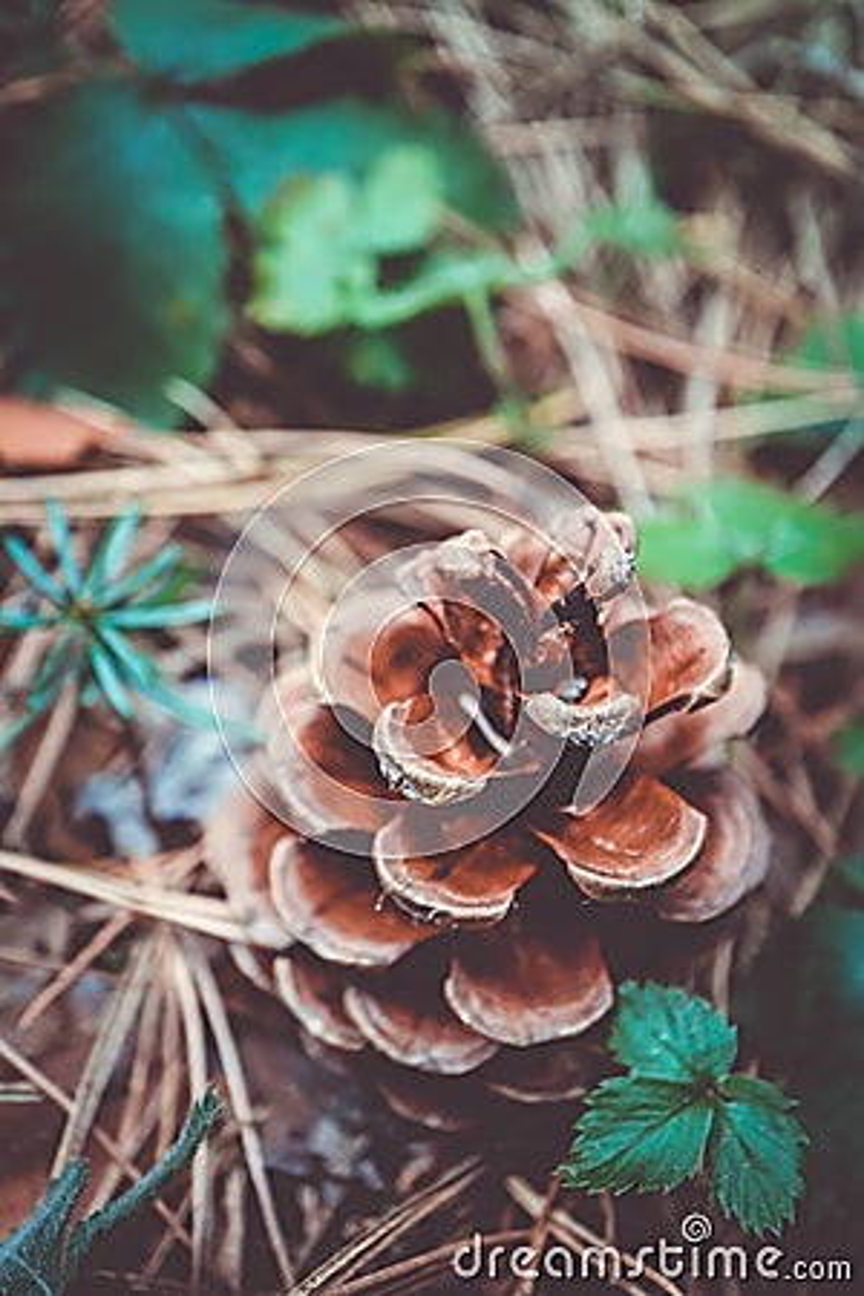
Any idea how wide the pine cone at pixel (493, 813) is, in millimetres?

47 mm

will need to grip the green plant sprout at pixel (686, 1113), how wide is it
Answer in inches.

0.9 in

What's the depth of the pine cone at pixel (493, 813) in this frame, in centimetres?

17.3 cm

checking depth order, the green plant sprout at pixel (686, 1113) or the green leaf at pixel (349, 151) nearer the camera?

The green plant sprout

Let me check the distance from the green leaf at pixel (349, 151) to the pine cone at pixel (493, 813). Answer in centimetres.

10.6 cm

